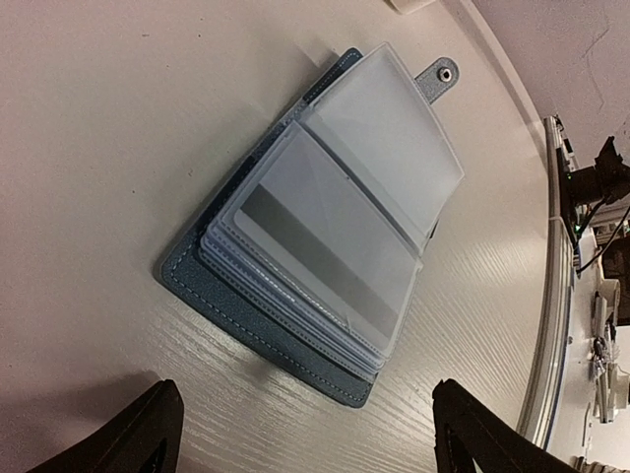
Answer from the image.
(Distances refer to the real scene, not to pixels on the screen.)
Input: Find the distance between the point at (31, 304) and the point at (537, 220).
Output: 47.7 centimetres.
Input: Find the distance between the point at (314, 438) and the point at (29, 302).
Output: 11.9 centimetres.
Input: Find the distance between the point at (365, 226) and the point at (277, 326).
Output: 5.9 centimetres.
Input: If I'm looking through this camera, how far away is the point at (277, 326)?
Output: 11.9 centimetres.
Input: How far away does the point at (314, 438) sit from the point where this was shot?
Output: 12.3 centimetres.
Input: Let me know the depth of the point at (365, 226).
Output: 14.6 centimetres.
